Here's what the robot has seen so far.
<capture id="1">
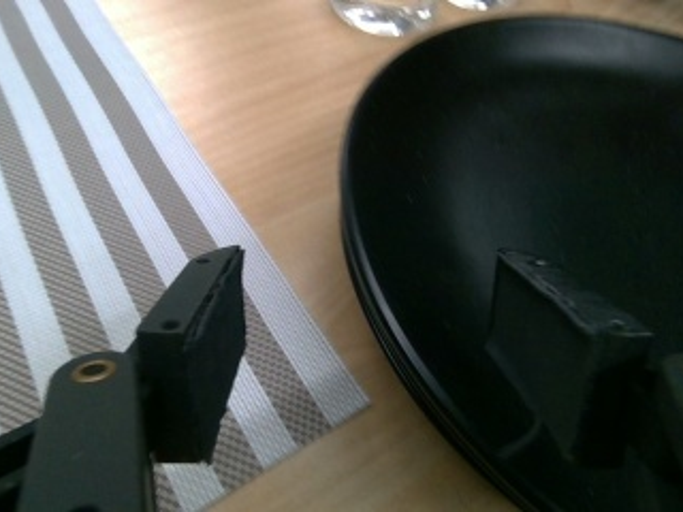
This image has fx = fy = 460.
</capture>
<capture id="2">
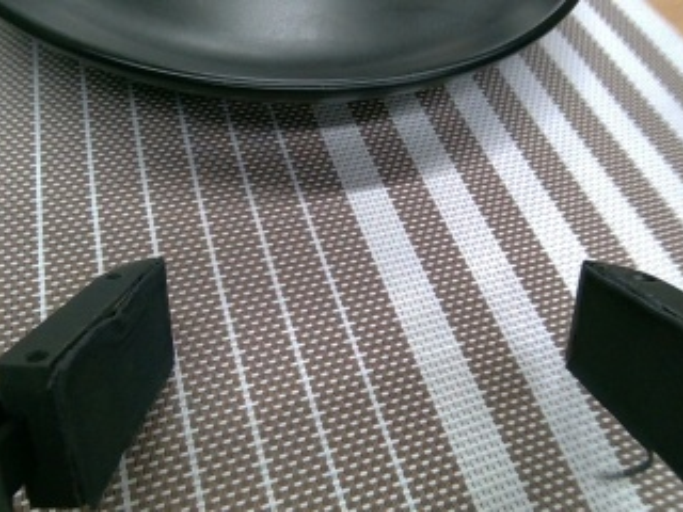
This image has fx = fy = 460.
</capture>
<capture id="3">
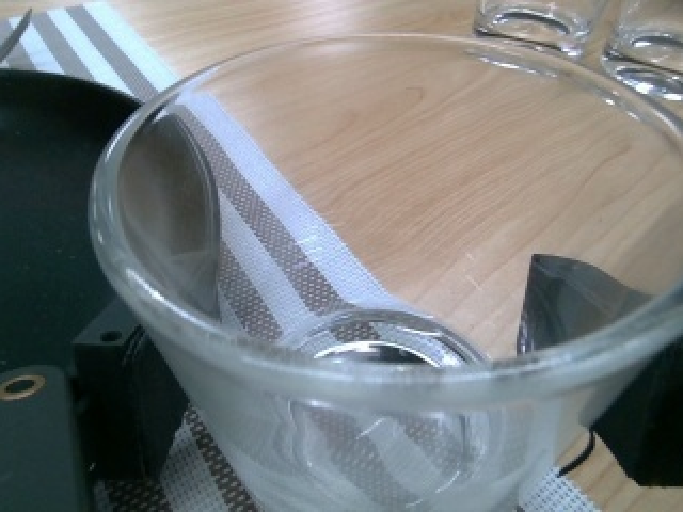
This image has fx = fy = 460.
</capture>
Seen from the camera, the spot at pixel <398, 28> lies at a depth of 11.4 in.
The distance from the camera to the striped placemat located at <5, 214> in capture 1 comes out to 6.5 in.
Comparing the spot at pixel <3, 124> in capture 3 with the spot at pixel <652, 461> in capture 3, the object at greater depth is the spot at pixel <3, 124> in capture 3.
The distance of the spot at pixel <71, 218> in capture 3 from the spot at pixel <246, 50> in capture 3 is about 6.1 in.
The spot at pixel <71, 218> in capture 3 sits 6.2 in from the camera.
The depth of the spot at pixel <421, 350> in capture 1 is 4.3 in.
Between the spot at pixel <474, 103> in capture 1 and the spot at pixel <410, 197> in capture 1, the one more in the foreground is the spot at pixel <410, 197> in capture 1.
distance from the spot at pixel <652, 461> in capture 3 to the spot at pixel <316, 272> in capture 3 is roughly 3.7 in
